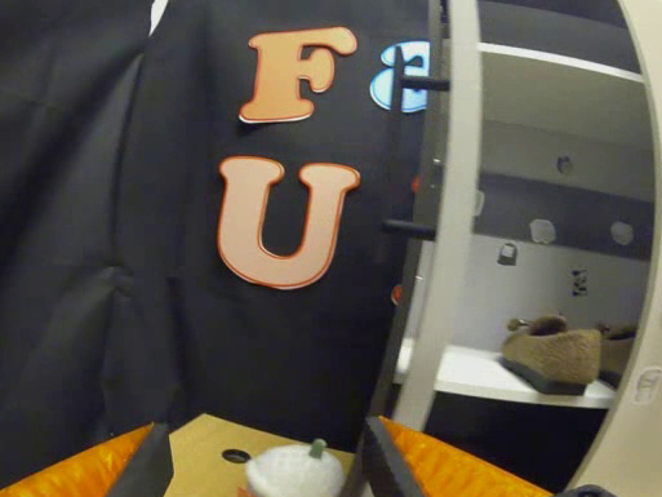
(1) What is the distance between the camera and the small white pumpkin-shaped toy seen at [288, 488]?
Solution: approx. 48.8 centimeters
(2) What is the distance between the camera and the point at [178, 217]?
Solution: approx. 97.7 centimeters
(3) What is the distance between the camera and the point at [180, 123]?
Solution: approx. 94.6 centimeters
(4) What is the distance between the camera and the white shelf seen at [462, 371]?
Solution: approx. 48.1 centimeters
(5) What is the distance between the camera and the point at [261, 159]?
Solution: approx. 92.2 centimeters
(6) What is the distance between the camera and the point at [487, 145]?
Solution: approx. 69.8 centimeters
